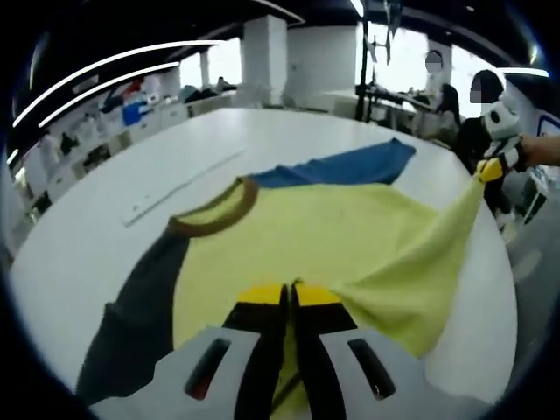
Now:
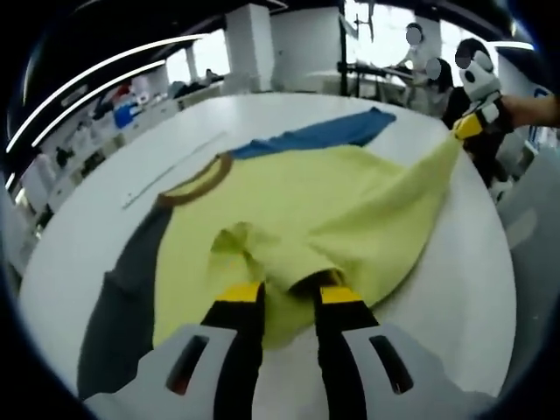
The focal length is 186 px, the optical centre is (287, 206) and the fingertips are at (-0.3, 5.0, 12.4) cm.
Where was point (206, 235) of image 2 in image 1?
[231, 280]
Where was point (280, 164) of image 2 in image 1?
[311, 199]
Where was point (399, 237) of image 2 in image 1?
[433, 292]
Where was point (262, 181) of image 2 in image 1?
[294, 219]
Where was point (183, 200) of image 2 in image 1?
[201, 231]
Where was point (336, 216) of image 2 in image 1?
[377, 270]
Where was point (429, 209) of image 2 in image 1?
[457, 258]
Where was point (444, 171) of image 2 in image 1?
[471, 218]
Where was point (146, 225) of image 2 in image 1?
[155, 255]
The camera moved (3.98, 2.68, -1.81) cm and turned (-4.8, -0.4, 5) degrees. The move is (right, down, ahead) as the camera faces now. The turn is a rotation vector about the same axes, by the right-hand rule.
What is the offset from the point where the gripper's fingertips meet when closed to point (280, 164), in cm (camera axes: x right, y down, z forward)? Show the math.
In image 1: (311, 199)
Lens distortion: small
Corrected for the turn = (311, 199) rotated by (4.8, 0.4, -5) degrees = (311, 181)
Shift in x = 311 − 280 = 31 px
Pixels from centre = 311 − 287 = 24 px
Depth = (focal length × move right − pixels from centre × move ahead) / shift = (186 × 3.98 − 24 × (-1.81)) / 31 = (740.28 − (-43.44)) / 31 = 783.72 / 31 = 25.3 cm
Right of the camera = (x − centre x) × depth / focal length = (280 − 287) × 25.3 / 186 = -1.0 cm
Down from the camera = (y − centre y) × depth / focal length = (164 − 206) × 25.3 / 186 = -5.7 cm
Offset = (right, down, depth) − fingertips = (-1.0, -5.7, 25.3) − (-0.3, 5.0, 12.4) = (-0.7, -10.7, 12.9) cm
Between the fingers? no
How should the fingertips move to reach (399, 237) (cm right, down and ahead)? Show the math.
In image 1: (433, 292)
Lens distortion: too large to triangulate
Depth ≈ 14.3 cm
Right of the camera ≈ 10.0 cm
Down from the camera ≈ 2.8 cm
Offset = (right, down, depth) − fingertips = (10.0, 2.8, 14.3) − (-0.3, 5.0, 12.4) = (10.3, -2.2, 1.9) cm
Between the fingers? no
